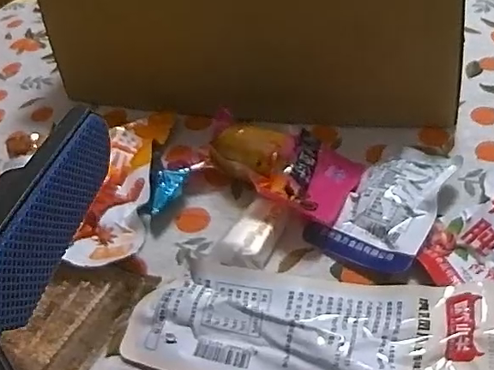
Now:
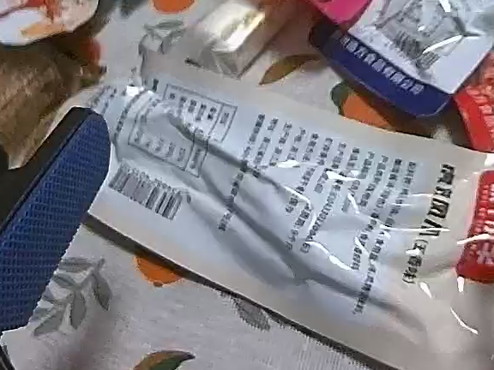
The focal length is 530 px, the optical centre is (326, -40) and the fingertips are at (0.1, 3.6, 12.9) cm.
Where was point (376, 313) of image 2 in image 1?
out of view
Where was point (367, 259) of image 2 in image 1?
[387, 363]
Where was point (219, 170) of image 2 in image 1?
[274, 329]
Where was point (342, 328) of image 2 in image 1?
out of view
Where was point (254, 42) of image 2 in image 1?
[268, 245]
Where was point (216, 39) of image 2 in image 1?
[242, 247]
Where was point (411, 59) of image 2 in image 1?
[381, 239]
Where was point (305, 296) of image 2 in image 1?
out of view
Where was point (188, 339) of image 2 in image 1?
out of view
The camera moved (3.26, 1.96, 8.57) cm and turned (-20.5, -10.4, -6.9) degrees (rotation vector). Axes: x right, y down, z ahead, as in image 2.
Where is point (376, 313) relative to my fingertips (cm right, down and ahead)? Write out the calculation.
Same point in image 1: out of view, so can't triangulate
Depth ≈ 11.4 cm
Right of the camera ≈ 1.3 cm
Down from the camera ≈ 9.1 cm
Offset = (right, down, depth) − fingertips = (1.3, 9.1, 11.4) − (0.1, 3.6, 12.9) = (1.2, 5.5, -1.5) cm
Would closing now pinch that exact spot? no
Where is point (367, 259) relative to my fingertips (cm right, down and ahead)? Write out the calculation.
Same point in image 1: (387, 363)
Lens distortion: too large to triangulate
Depth ≈ 12.4 cm
Right of the camera ≈ 1.1 cm
Down from the camera ≈ 7.9 cm
Offset = (right, down, depth) − fingertips = (1.1, 7.9, 12.4) − (0.1, 3.6, 12.9) = (1.0, 4.3, -0.5) cm
Would closing now pinch that exact spot? no
